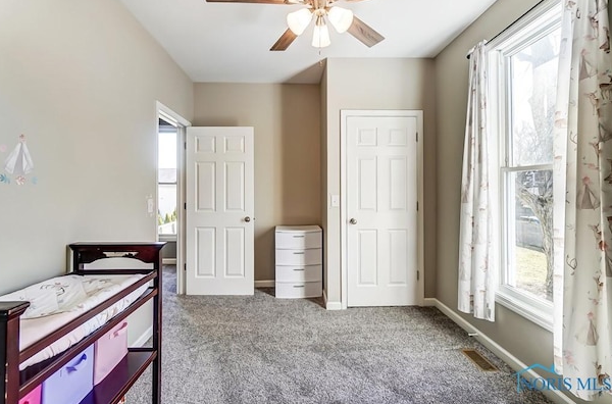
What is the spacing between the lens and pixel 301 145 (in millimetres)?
3687

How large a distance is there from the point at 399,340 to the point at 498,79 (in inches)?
84.1

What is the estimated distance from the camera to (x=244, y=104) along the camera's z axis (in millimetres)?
3616

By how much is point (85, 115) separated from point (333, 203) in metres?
2.13

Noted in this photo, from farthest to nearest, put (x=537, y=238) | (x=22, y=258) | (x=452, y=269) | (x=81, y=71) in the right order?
(x=452, y=269)
(x=537, y=238)
(x=81, y=71)
(x=22, y=258)

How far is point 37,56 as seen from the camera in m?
1.29

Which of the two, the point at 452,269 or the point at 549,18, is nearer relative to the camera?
the point at 549,18

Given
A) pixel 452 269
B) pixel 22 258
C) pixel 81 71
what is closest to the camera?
pixel 22 258

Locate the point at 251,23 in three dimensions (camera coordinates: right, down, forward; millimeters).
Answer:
(-436, -1420, 2286)

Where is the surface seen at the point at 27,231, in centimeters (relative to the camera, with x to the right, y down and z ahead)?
(-124, 13, 127)

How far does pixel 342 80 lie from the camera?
117 inches

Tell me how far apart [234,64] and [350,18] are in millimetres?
1771

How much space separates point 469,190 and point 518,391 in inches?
51.1

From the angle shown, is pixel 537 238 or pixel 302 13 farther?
pixel 537 238

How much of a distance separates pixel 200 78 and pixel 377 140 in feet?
7.24

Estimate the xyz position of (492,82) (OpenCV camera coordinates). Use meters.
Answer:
(1.37, -0.89, 2.17)

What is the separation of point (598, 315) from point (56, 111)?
8.84 ft

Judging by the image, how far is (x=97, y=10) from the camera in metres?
1.72

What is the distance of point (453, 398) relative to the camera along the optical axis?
68.2 inches

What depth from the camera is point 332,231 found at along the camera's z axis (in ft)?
9.90

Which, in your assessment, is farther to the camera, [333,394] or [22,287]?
[333,394]

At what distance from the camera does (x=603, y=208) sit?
1306 millimetres

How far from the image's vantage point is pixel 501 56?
84.5 inches
